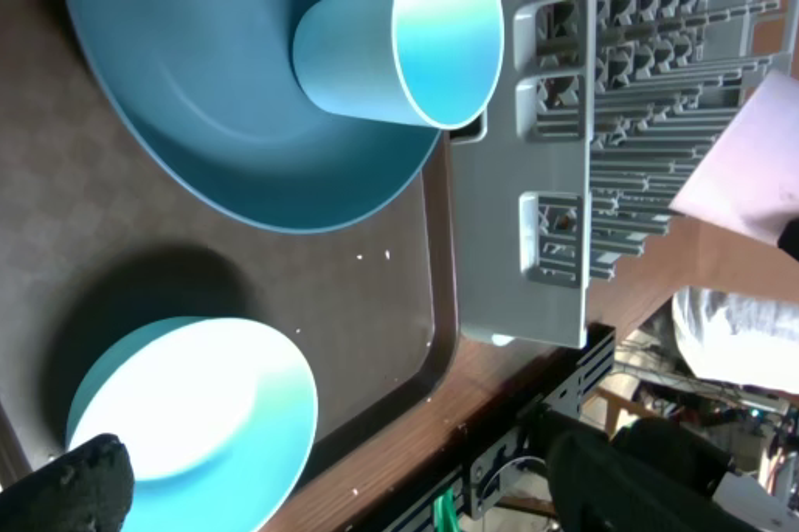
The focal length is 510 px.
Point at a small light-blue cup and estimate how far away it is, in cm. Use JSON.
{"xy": [396, 56], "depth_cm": 19.6}
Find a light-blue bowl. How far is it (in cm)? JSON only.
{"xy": [202, 506], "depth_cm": 25.9}
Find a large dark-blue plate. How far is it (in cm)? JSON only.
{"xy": [295, 168], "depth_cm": 27.2}
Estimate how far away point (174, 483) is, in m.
0.26
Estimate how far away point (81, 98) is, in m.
0.21
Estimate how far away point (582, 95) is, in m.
0.28
